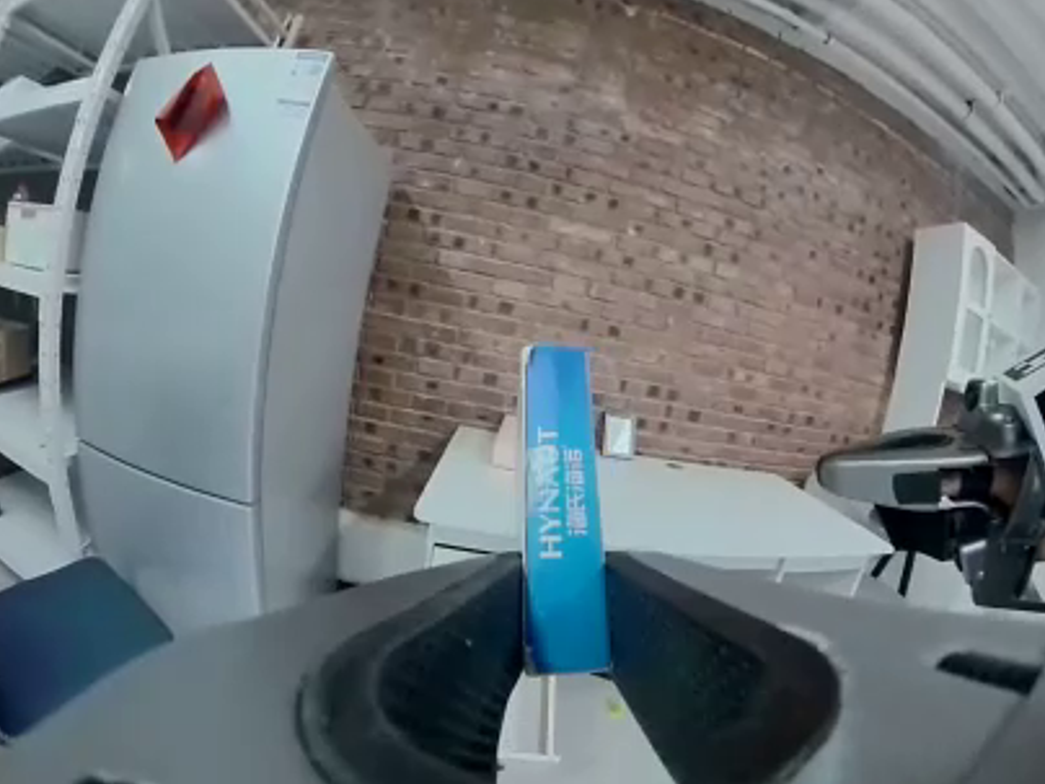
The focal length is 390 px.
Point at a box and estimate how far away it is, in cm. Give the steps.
Location: (560, 516)
Endpoints: (524, 510), (599, 509)
Apparent span = √((599 − 524)² + (510 − 509)²) = 75 px
Physical span ≈ 2.3 cm
Depth = focal length × physical span ÷ apparent span = 390 × 2.3 ÷ 75 = 12.0 cm
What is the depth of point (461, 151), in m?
1.13
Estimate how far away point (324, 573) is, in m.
1.04
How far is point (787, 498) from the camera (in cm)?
116.6
